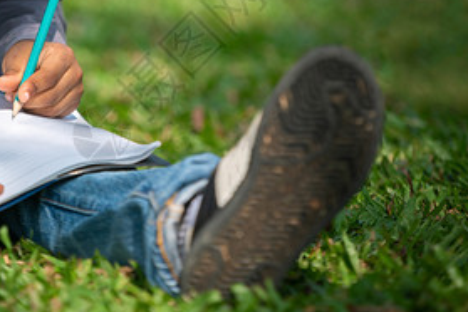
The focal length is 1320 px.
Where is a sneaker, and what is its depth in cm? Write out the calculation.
Pixel: (287, 173)
Opposite edges: (203, 291), (364, 62)
Apparent size = √((364 − 203)² + (291 − 62)²) = 280 px
Physical size ≈ 19.6 cm
Distance = focal length × physical size / apparent size = 1320 × 19.6 / 280 = 92.4 cm
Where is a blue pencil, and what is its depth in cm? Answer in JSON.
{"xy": [49, 14], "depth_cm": 113.7}
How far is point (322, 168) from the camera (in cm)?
92.9
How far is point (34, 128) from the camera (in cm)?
112.3
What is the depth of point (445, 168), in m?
1.36
